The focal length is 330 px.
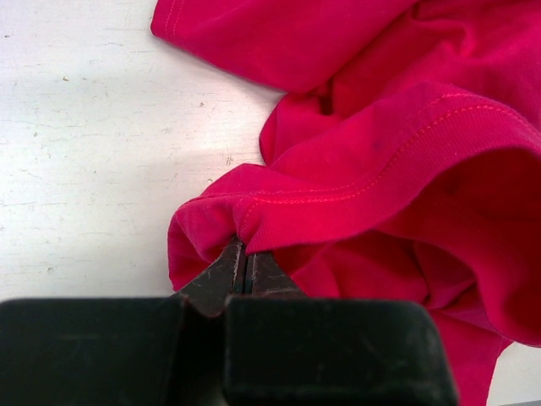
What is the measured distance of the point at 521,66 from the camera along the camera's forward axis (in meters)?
0.161

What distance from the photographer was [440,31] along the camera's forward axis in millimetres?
166

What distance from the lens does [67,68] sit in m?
0.230

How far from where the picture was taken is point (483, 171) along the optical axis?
14.2 centimetres

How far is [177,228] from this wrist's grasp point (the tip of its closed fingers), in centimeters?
3.9

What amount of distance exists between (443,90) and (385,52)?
0.084 meters

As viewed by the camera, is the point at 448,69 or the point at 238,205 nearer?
the point at 238,205

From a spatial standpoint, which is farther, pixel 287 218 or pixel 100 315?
pixel 287 218

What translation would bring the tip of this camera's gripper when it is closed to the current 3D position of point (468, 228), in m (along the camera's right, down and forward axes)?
(0.098, -0.006, 0.000)

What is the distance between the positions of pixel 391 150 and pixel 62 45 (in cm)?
23.8

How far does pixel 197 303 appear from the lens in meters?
0.076

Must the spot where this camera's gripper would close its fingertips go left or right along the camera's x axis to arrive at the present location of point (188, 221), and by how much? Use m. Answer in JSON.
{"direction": "left", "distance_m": 0.028}

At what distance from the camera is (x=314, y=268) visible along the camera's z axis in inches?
8.11

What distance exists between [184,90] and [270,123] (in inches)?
2.64

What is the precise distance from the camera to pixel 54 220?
0.227 metres

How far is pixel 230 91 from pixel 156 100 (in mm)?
53

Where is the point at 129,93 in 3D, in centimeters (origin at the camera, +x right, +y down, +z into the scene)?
(-9.6, -8.0, 23.5)

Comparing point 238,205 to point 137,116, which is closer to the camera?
point 238,205

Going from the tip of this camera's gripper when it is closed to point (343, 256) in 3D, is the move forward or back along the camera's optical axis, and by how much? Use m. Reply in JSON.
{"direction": "forward", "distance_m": 0.055}

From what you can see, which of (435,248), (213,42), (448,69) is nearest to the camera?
(448,69)

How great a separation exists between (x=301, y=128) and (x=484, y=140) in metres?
0.119

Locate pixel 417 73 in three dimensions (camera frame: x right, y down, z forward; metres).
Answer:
(0.080, -0.069, 0.172)

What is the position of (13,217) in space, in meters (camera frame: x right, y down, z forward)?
(-0.171, 0.008, 0.224)

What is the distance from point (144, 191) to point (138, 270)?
0.055 m

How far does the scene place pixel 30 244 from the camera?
0.224 m

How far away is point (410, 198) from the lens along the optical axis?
11.0 centimetres

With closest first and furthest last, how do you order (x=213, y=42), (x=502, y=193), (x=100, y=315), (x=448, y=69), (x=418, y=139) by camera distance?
1. (x=100, y=315)
2. (x=418, y=139)
3. (x=502, y=193)
4. (x=448, y=69)
5. (x=213, y=42)
